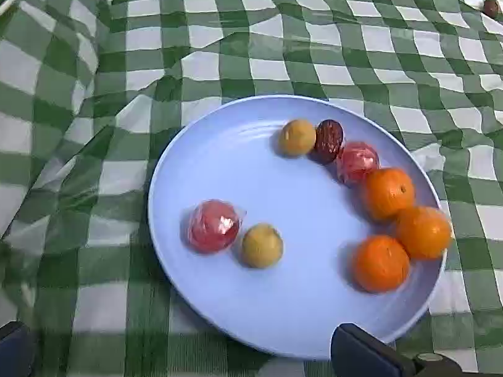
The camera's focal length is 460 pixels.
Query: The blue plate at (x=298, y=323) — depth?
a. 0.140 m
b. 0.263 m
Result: b
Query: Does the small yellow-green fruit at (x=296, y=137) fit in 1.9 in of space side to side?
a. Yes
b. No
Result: a
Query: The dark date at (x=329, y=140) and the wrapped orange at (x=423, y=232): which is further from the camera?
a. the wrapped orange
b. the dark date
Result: b
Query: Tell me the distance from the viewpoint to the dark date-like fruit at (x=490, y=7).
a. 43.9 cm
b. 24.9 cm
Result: a
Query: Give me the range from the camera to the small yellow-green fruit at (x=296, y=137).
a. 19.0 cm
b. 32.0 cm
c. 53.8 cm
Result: b
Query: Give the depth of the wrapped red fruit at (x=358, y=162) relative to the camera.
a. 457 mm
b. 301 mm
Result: b
